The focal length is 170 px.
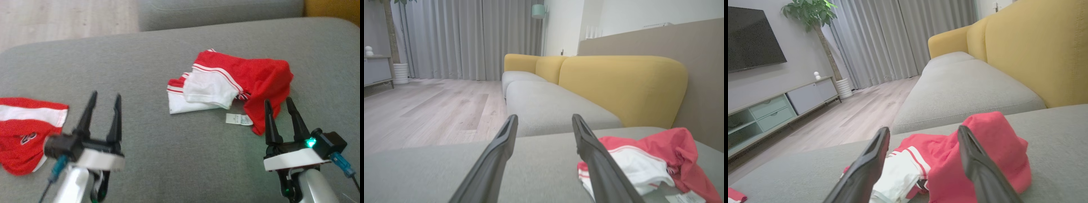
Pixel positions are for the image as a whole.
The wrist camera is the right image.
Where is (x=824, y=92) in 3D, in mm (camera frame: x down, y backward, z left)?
(-134, -2772, 1314)

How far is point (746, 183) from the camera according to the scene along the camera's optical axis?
44.1 centimetres

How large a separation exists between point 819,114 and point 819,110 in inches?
14.49

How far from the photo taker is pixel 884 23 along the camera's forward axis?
11.785 ft

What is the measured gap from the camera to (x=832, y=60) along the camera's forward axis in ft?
10.893

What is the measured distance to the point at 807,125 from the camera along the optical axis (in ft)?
7.584

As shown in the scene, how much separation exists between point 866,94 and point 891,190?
311.3 centimetres

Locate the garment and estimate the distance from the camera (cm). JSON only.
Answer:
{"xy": [999, 142], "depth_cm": 18.2}

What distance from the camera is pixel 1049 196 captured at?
0.170 m

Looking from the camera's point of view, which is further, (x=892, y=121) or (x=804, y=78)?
(x=804, y=78)

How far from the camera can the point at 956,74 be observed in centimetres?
97.2

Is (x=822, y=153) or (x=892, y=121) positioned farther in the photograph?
(x=892, y=121)

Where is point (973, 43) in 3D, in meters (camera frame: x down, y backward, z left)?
(-0.656, -1.926, -0.747)

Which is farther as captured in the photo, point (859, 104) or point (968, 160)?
point (859, 104)

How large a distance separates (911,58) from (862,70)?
117.0 cm

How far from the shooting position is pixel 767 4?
2.612 meters

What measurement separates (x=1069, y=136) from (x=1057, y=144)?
35 mm

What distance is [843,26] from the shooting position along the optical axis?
3783 mm
